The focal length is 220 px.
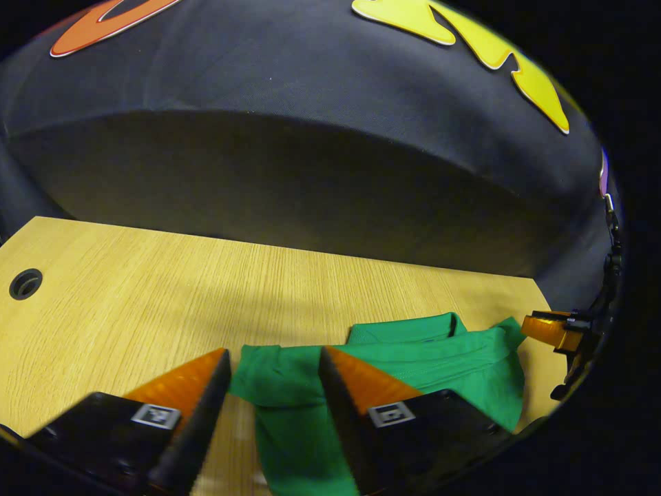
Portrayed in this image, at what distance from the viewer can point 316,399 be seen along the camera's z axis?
14.6cm

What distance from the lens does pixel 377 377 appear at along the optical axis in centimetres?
9.4

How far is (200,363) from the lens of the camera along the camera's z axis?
3.62 inches

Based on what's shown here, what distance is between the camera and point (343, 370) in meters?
0.103

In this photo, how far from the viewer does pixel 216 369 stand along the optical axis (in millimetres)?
90

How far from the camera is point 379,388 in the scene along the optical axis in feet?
0.269

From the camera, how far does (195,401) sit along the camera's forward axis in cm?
5.7

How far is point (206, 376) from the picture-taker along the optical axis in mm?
79

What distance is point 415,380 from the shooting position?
0.175 m
